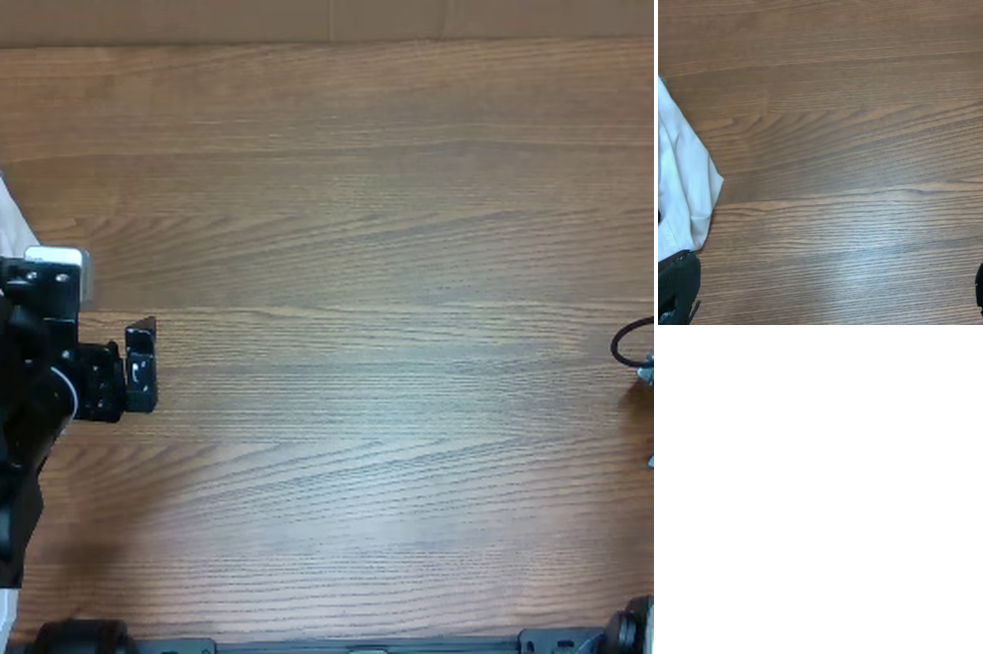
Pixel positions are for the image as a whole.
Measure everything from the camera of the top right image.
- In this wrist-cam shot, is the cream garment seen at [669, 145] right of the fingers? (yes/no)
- No
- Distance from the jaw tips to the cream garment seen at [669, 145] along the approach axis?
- 228 mm
